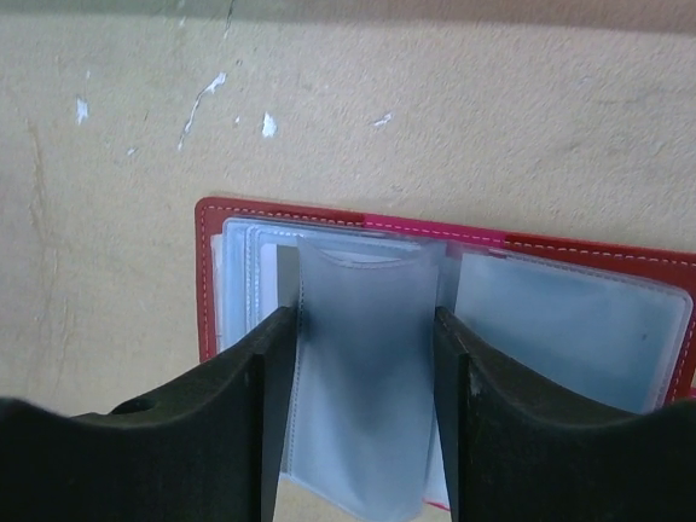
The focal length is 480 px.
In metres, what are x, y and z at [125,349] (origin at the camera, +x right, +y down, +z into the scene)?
(-0.091, 0.036, 0.196)

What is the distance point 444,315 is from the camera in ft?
0.440

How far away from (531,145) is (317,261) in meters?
0.070

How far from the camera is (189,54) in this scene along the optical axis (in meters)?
0.152

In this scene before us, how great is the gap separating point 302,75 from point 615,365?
127 millimetres

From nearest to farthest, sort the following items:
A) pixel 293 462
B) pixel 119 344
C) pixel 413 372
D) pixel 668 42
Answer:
pixel 668 42, pixel 413 372, pixel 293 462, pixel 119 344

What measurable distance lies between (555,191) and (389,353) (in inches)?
2.67

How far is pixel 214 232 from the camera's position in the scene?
6.59 inches

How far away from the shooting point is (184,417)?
65 millimetres

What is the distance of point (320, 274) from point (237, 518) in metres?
0.076

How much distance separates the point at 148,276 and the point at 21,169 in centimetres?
6.3

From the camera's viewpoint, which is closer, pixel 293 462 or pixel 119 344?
pixel 293 462

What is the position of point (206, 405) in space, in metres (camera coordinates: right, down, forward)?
(-0.022, 0.023, 0.075)

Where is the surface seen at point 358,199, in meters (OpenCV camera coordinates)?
(0.003, -0.019, 0.150)

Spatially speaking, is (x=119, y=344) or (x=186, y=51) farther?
(x=119, y=344)

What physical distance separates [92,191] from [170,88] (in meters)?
0.052

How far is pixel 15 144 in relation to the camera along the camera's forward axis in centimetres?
18.1

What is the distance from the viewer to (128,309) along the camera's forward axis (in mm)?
189

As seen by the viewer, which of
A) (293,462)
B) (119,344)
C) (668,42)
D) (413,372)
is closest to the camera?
(668,42)

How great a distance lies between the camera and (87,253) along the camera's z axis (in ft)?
0.611

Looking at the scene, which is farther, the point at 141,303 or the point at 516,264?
the point at 141,303

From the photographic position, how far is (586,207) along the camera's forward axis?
0.433ft

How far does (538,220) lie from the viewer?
0.136 metres
